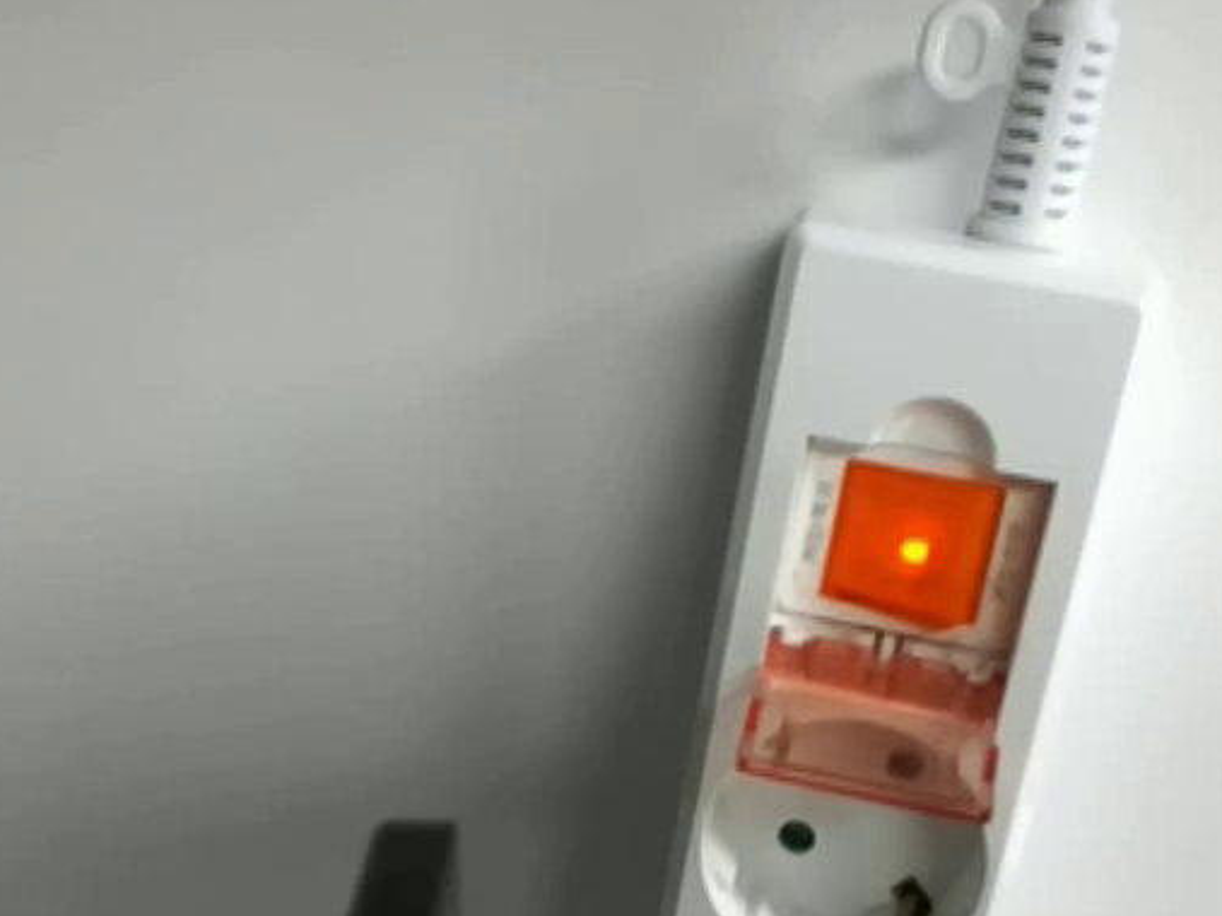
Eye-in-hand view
Input: What's the main adapter switch at pixel (917, 517)'s width? Reply in plain English.
Output: It measures about 2.2 centimetres.
